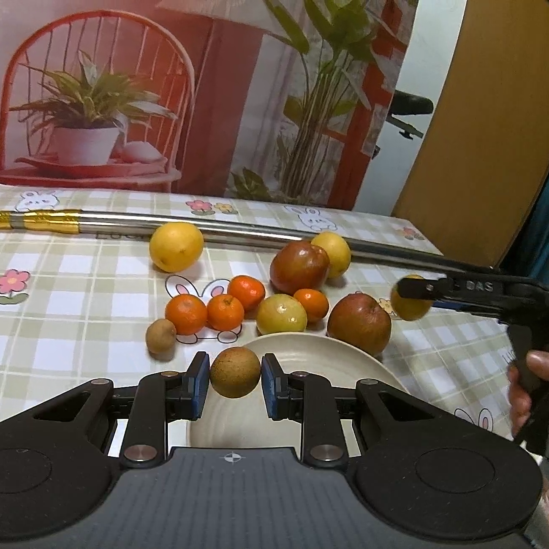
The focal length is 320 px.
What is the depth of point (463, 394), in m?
0.274
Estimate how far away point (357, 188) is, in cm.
79.6
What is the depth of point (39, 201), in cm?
39.5
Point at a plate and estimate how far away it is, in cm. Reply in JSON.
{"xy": [340, 359], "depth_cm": 26.7}
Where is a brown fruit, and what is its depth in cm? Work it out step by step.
Pixel: (235, 372)
Edges: (235, 346), (235, 398)
Apparent span = 398 - 346 = 52 px
Physical span ~ 2.4 cm
Depth = focal length * physical span / apparent span = 320 * 2.4 / 52 = 14.8 cm
